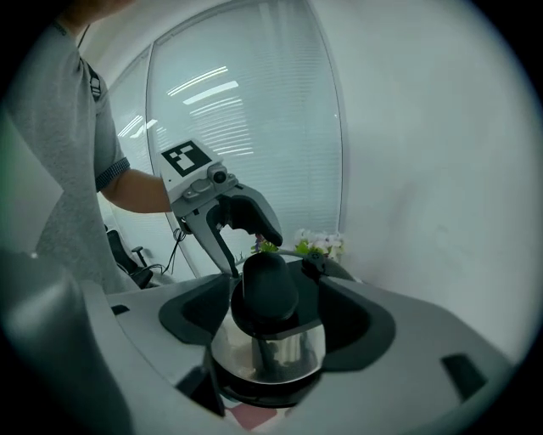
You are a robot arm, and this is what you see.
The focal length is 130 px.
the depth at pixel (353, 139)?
Roughly 43 centimetres.
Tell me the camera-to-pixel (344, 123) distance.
Roughly 42 centimetres.
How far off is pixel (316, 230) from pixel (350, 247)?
Roughly 22 centimetres.
